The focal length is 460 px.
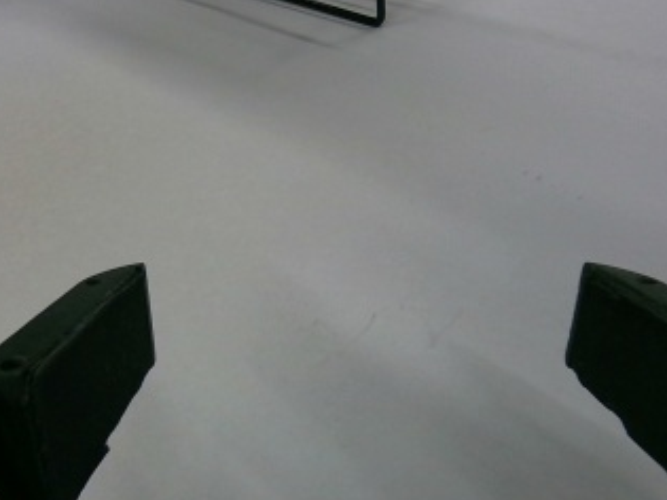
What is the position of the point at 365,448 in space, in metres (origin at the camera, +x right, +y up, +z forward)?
(0.008, -0.051, 0.117)

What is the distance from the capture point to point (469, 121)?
0.617ft

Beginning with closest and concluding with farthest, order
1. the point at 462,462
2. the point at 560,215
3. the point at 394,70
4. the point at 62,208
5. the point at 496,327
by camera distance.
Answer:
the point at 462,462
the point at 496,327
the point at 560,215
the point at 62,208
the point at 394,70

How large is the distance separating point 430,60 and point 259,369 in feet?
0.54

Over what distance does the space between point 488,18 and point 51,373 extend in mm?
248

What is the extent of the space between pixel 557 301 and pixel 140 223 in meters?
0.15

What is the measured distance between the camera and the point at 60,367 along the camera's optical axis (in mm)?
62

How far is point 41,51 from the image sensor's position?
263 millimetres

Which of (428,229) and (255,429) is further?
(428,229)

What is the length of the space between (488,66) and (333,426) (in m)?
0.17

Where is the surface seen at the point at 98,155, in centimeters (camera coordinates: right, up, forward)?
(-10.4, 4.2, 19.9)

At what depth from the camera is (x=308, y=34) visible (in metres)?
0.24

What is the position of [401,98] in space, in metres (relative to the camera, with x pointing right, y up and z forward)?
(0.029, 0.066, 0.201)

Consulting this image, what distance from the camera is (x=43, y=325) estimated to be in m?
0.07

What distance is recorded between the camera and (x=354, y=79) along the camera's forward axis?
0.21m

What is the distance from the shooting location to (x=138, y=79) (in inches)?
9.17

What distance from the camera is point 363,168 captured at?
0.18m

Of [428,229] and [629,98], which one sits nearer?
[428,229]

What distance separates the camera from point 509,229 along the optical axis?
15.4 cm

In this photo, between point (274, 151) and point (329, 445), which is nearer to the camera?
point (329, 445)

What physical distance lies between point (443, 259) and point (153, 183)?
11.9 centimetres

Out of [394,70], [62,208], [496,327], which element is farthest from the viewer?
[394,70]

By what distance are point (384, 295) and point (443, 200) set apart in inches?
1.75
